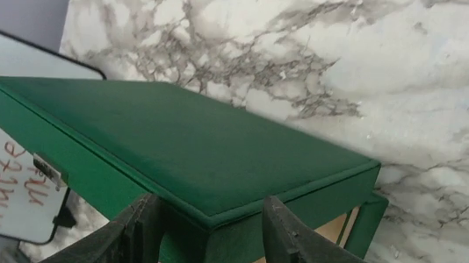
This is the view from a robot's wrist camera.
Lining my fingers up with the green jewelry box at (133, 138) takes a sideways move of 0.043 metres to the left.
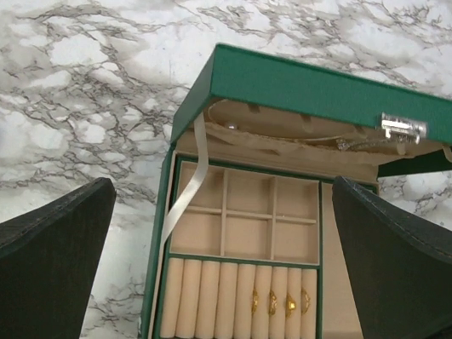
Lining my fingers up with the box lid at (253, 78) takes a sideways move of 0.015 metres to the right.
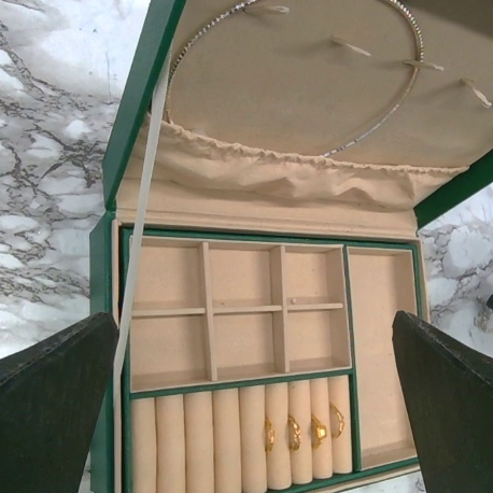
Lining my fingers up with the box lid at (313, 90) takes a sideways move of 0.026 metres to the right.
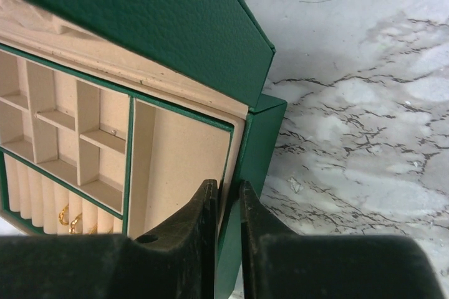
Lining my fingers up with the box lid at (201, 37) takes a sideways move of 0.005 metres to the left.
